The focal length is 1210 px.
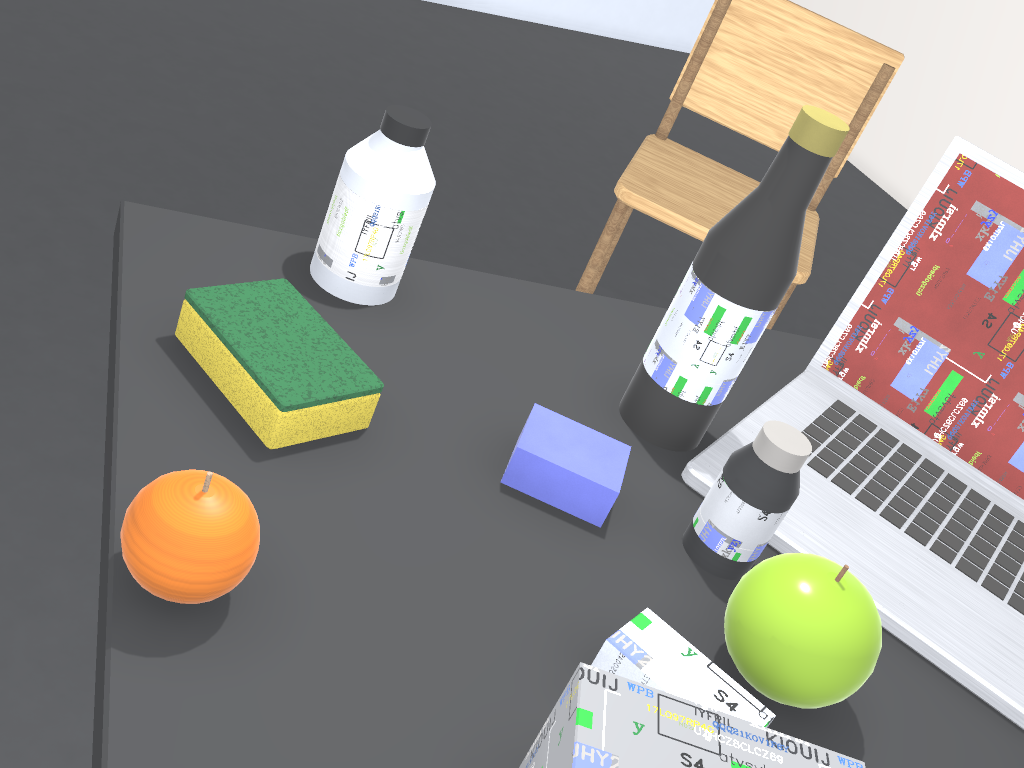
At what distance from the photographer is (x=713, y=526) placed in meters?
0.69

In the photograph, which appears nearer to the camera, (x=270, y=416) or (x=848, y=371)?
(x=270, y=416)

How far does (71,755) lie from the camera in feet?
5.03

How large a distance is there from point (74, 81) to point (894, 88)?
3.06m

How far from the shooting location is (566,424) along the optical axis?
72.3 cm

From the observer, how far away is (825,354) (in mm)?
927

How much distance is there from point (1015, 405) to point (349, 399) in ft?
1.62

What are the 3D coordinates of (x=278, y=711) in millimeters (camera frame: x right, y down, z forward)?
(-100, 140, 516)

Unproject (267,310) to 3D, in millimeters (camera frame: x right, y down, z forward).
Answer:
(-141, -42, 695)

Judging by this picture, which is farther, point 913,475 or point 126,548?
point 913,475

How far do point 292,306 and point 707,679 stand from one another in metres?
0.32

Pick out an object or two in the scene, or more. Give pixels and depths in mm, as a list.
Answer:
- bottle (747, 502): 675 mm

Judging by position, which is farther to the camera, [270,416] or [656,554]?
[656,554]

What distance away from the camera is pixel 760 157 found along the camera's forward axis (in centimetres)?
445.7

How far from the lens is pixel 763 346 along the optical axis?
0.97m

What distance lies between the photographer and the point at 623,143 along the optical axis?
13.284 ft

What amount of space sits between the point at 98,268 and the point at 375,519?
193.4 cm

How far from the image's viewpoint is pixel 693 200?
2559mm
